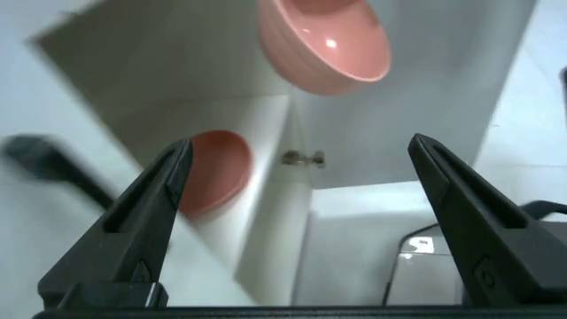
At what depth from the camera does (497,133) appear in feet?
3.122

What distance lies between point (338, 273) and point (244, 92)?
1.628ft

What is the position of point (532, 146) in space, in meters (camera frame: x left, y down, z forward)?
(-0.774, -0.055, 0.881)

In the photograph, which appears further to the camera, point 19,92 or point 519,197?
point 519,197

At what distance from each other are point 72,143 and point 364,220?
777 millimetres

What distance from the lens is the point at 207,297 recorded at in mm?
250

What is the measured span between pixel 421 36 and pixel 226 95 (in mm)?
377

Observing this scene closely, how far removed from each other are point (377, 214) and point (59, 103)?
80.4 cm

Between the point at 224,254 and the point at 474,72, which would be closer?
the point at 224,254

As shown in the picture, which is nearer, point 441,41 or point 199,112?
point 441,41

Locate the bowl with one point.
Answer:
(328, 40)

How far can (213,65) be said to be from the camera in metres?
0.558

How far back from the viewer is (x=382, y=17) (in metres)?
0.454

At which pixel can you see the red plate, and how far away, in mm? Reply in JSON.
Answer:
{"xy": [213, 168], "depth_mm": 441}

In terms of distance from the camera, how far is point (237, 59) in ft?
1.772

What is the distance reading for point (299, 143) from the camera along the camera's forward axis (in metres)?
0.644

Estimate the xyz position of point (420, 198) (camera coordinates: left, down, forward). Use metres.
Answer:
(-0.402, 0.098, 0.834)

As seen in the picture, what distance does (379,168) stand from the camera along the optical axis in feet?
2.236

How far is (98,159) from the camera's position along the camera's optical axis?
16.2 centimetres
